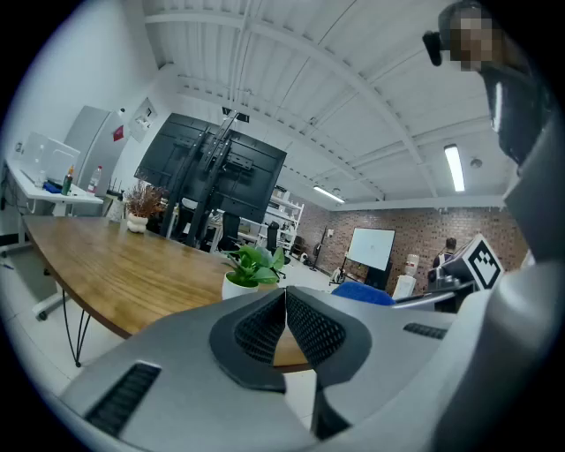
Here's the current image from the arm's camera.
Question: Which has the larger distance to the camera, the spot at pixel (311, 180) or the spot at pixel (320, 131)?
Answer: The spot at pixel (311, 180).

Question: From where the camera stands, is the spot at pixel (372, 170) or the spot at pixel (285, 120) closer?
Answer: The spot at pixel (285, 120).

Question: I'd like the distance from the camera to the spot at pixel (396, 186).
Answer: 2.78m.

